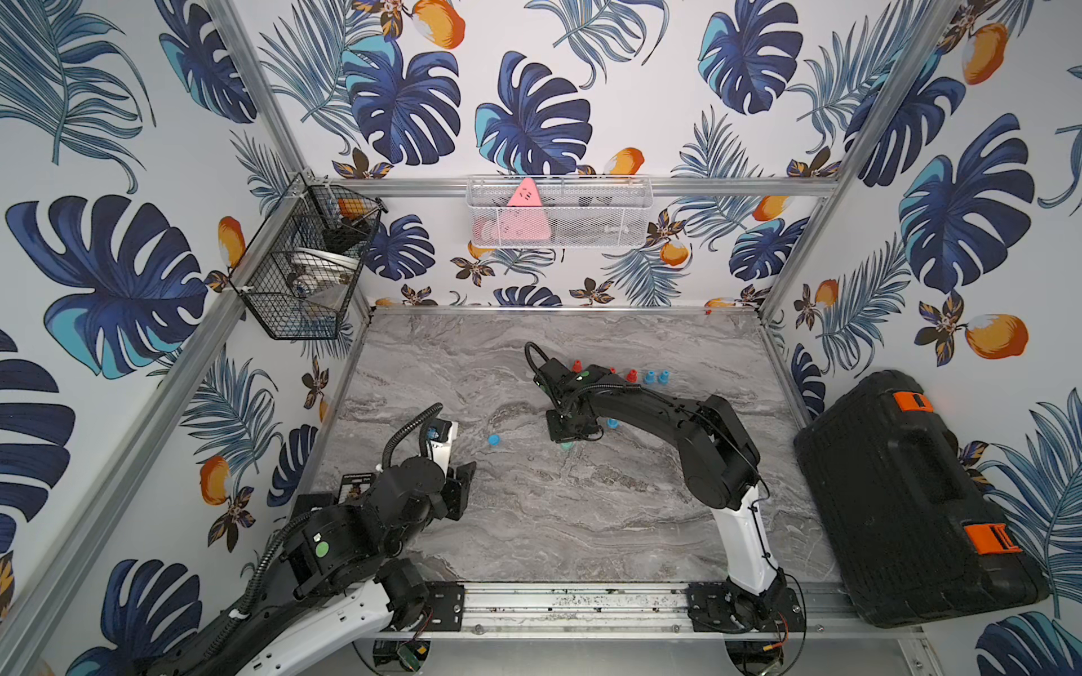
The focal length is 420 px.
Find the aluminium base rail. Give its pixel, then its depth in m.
(635, 612), 0.769 m
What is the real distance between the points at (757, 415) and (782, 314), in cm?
36.3
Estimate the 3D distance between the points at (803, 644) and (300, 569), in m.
0.788
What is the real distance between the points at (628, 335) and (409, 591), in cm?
81.3
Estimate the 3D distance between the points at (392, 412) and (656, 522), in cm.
65.8
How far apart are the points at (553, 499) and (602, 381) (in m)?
0.339
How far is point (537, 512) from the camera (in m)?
0.875
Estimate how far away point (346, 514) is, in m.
0.495
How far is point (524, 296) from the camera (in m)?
1.261
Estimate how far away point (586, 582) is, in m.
0.794
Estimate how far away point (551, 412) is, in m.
0.879
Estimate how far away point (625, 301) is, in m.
1.271
